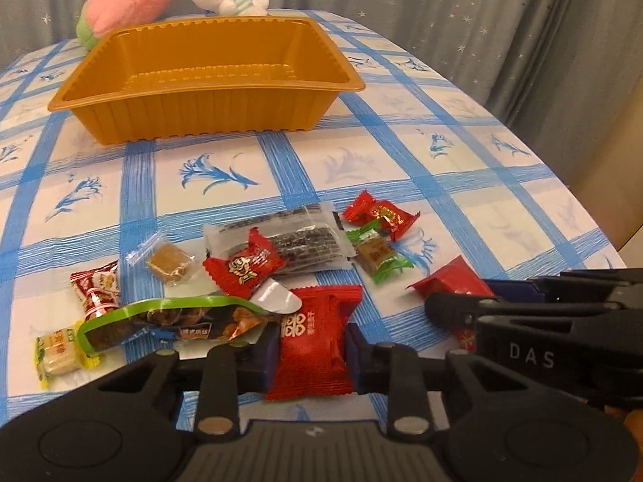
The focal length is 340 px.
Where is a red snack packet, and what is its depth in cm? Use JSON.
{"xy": [312, 366], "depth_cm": 14.6}
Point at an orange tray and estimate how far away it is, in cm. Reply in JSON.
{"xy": [199, 75], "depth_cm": 35.8}
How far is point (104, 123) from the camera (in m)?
0.23
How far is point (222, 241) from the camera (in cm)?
19.0
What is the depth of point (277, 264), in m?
0.18
